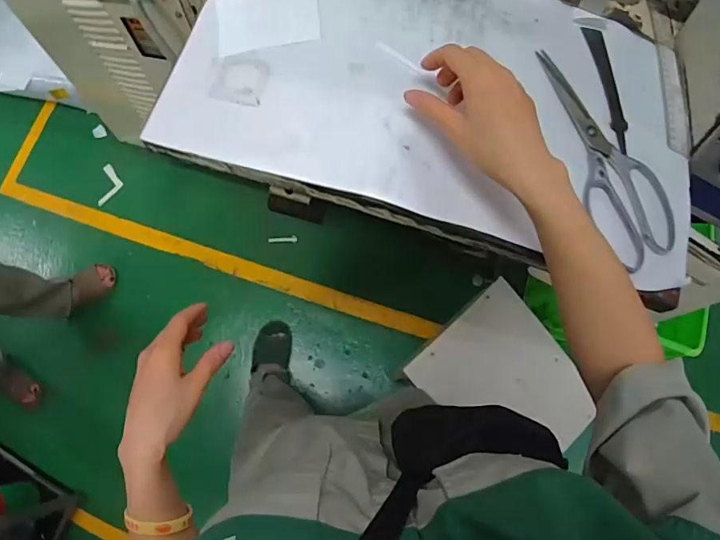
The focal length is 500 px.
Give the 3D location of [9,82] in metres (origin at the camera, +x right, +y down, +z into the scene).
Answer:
(-1.184, -0.661, 1.308)

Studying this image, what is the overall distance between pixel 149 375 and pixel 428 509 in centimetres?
23.9

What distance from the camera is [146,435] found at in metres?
0.346

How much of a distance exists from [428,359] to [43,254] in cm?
116.9

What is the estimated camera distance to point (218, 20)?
433mm

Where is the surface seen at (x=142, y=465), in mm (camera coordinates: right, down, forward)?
(-159, 157, 337)

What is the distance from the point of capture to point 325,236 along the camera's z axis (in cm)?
132.7

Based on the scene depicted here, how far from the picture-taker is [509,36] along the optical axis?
1.469 feet

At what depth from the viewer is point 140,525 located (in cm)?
32.8

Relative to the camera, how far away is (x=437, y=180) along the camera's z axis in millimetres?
398

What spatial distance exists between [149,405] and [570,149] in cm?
41.8

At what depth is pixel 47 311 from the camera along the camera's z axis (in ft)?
3.852

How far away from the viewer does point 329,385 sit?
4.266 feet

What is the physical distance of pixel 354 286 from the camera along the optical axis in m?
1.357

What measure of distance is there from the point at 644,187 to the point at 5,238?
5.549 feet

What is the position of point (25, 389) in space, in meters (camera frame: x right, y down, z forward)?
(-0.944, 0.374, 1.170)

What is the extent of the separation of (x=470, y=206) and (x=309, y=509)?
257 mm

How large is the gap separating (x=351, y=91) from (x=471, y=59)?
11.5 cm
